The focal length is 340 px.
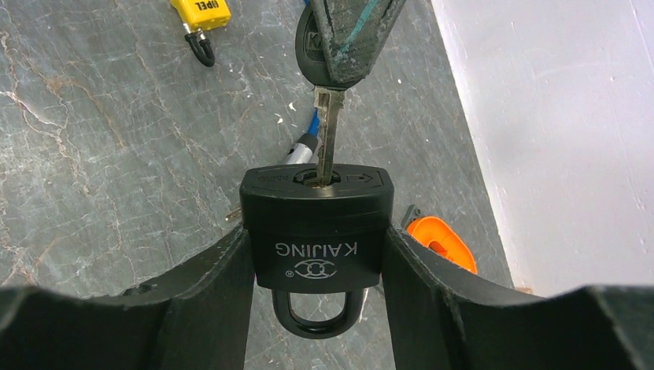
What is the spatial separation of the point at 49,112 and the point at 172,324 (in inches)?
11.18

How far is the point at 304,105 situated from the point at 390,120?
141 mm

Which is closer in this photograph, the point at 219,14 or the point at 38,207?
the point at 38,207

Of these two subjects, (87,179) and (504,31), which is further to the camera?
(504,31)

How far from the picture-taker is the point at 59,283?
0.790ft

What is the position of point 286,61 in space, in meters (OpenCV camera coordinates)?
(-0.048, -0.145, 0.398)

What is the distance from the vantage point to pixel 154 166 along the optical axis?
11.57 inches

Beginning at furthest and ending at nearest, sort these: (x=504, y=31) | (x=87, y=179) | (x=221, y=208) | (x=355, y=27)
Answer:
1. (x=504, y=31)
2. (x=221, y=208)
3. (x=87, y=179)
4. (x=355, y=27)

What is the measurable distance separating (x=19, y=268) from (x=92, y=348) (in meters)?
0.262

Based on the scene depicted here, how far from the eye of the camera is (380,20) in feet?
0.341

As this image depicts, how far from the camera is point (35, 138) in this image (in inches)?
9.86

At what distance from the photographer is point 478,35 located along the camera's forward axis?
1.925 ft

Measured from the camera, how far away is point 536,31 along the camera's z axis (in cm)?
52.1

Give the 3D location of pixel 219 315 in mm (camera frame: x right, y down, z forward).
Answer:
(-28, 34, 89)

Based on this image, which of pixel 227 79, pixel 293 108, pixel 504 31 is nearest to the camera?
pixel 227 79

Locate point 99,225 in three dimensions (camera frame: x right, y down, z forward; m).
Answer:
(-0.178, 0.032, 0.262)

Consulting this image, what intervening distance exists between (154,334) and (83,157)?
27.1 centimetres

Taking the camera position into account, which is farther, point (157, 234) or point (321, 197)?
point (157, 234)

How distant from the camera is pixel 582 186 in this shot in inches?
19.86

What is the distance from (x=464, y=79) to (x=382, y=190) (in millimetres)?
573

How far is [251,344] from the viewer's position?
1.013 ft

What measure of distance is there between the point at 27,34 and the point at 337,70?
0.963 feet

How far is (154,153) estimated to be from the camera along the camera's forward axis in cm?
29.6
